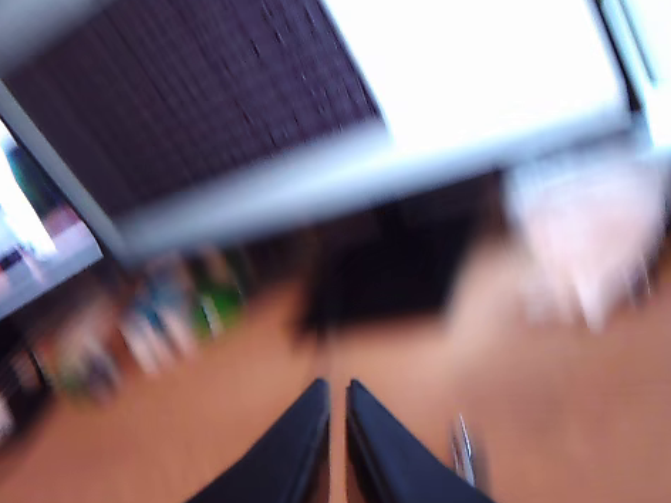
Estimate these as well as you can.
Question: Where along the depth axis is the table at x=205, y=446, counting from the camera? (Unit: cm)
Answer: About 59.0 centimetres.

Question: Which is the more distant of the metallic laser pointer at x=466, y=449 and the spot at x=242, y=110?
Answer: The spot at x=242, y=110 is more distant.

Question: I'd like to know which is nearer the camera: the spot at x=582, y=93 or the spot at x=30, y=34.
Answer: Should be the spot at x=582, y=93.

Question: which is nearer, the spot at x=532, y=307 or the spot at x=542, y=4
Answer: The spot at x=542, y=4, it seems.

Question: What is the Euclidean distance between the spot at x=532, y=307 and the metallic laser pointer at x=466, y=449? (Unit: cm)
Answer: About 12.8 centimetres, straight-line.

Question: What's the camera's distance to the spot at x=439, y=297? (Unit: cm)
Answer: Looks like 55.7 centimetres.

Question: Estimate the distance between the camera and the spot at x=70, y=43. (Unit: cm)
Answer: Roughly 54.6 centimetres.

